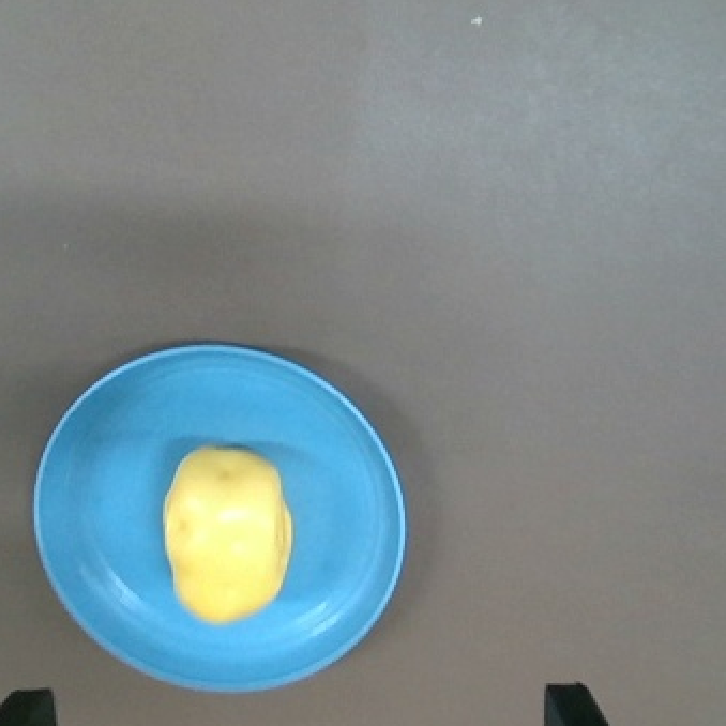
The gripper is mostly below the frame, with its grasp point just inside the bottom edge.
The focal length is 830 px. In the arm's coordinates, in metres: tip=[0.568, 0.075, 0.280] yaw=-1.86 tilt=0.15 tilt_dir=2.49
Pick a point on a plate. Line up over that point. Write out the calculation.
Plate: at (121, 442)
Where the gripper would land: (358, 380)
Error right in the picture ~ -0.127 m
Error up in the picture ~ -0.033 m
Picture right, in the arm's axes = (cos(yaw), sin(yaw)) = (cos(-1.86), sin(-1.86)) = (-0.285, -0.958)
Picture up, in the arm's axes = (-sin(yaw), cos(yaw)) = (0.958, -0.285)
Move = error right * picture right + error up * picture up = -0.127 * (-0.285, -0.958) + (-0.033) * (0.958, -0.285) = (0.005, 0.131) m
New position = tip + move = (0.568, 0.075) + (0.005, 0.131) = (0.573, 0.206) m
Length of the move = sqrt(0.005**2 + 0.131**2) = 0.131 m
Lined up before the move (within 0.02 m)? 0.131 >= 0.02, so no
